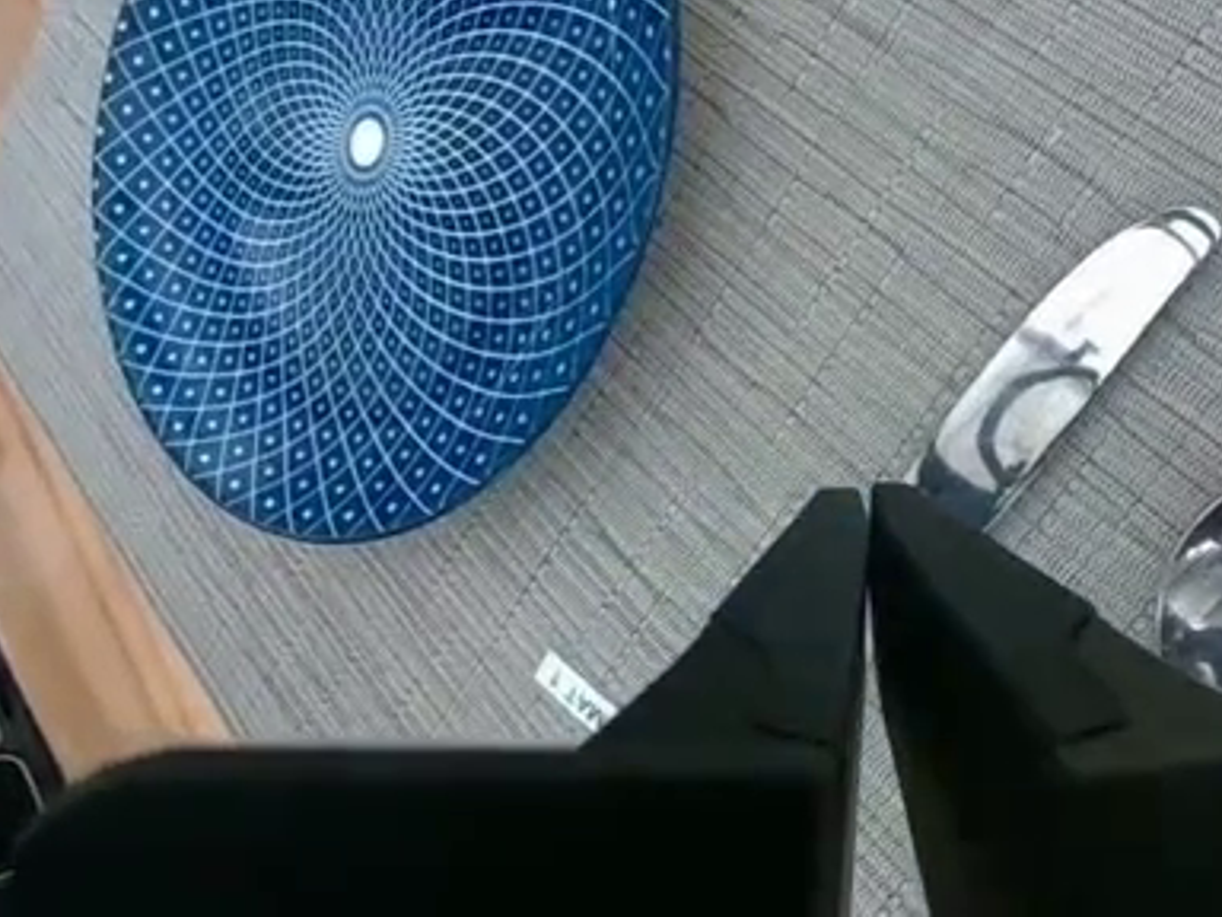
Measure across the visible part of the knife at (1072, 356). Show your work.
Physical size ≈ 1.8 cm
Opposite edges: (1026, 318), (1102, 381)
Apparent size = √((1102 − 1026)² + (381 − 318)²) = 99 px
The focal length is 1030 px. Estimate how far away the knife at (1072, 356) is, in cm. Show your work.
Distance = focal length × physical size / apparent size = 1030 × 1.8 / 99 = 18.7 cm
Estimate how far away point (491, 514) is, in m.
0.26
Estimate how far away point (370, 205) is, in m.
0.27
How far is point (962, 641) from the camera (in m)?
0.07
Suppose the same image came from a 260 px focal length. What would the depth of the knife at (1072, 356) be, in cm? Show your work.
Distance = focal length × physical size / apparent size = 260 × 1.8 / 99 = 4.7 cm
